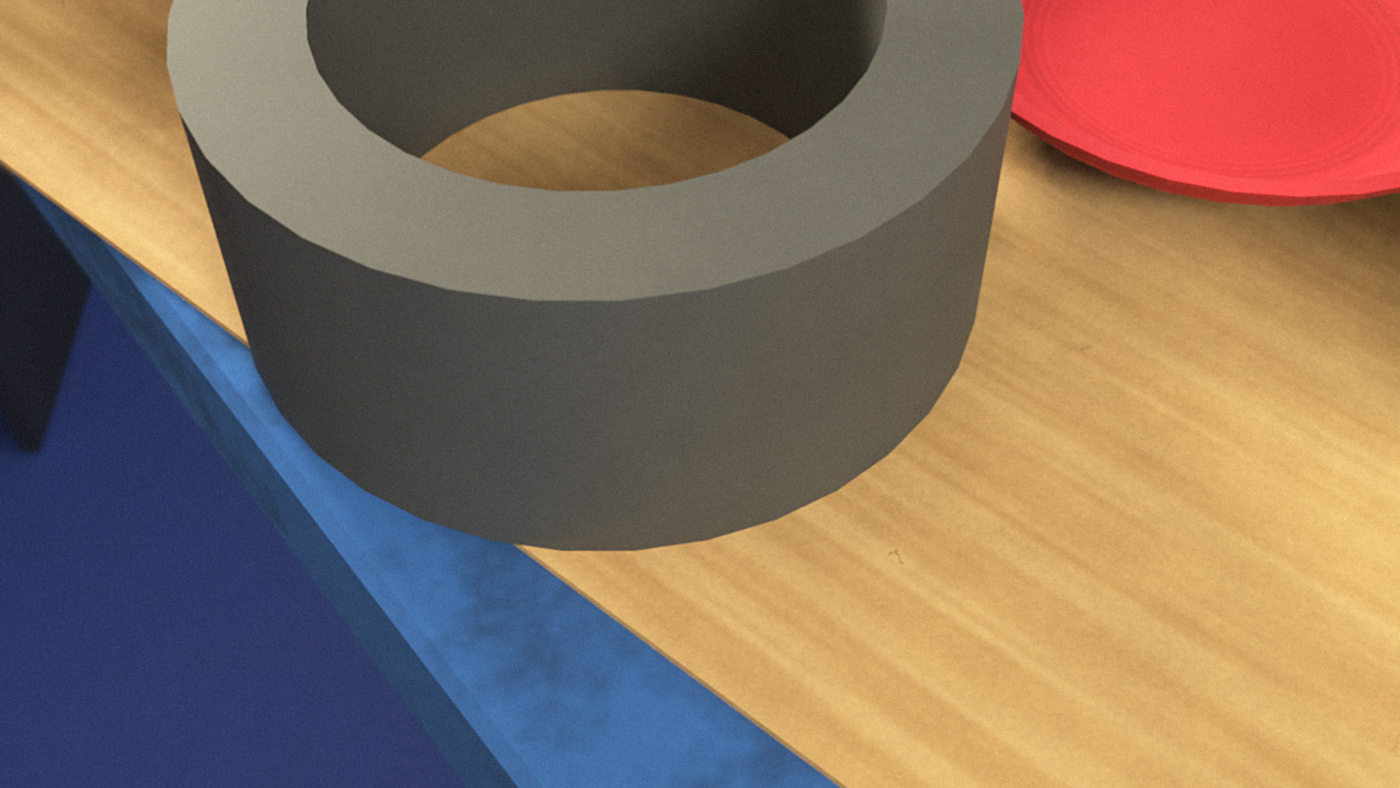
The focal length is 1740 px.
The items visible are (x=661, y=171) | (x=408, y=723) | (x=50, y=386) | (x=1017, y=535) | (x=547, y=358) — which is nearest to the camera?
(x=547, y=358)

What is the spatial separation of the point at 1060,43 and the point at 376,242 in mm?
140

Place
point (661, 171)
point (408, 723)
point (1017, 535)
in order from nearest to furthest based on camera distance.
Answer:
point (1017, 535) → point (661, 171) → point (408, 723)

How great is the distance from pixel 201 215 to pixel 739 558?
10.5 centimetres

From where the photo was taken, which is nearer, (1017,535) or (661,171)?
(1017,535)

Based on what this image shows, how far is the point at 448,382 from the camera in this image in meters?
0.21

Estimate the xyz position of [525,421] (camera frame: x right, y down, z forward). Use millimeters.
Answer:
(-21, 3, 210)

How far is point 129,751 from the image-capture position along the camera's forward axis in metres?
1.18

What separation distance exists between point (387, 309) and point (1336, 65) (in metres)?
0.17

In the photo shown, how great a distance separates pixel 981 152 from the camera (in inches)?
8.39

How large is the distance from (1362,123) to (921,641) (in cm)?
12.2

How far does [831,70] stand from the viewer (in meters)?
0.26

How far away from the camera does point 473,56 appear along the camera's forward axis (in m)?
0.28

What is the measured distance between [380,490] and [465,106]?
0.08m

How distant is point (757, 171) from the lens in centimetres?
20.7

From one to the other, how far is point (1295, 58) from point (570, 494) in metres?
0.15

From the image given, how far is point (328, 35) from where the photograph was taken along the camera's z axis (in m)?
0.24

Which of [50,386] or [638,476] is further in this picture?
[50,386]

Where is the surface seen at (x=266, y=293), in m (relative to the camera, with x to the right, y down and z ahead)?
(-0.054, -0.013, 0.218)

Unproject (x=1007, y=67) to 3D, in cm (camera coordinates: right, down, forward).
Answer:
(3.9, -4.1, 21.9)

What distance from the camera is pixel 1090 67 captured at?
288 millimetres

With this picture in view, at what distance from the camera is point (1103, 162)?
0.827 ft
